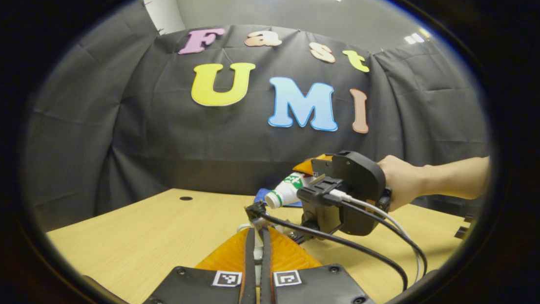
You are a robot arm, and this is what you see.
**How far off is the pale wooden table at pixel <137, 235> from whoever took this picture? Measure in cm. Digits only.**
21.5

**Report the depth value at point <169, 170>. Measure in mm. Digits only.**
716

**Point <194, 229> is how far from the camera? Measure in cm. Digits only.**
33.2

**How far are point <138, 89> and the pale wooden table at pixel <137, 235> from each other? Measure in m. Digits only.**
0.990

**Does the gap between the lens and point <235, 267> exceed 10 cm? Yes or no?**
No.

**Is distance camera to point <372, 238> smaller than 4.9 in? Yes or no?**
No.

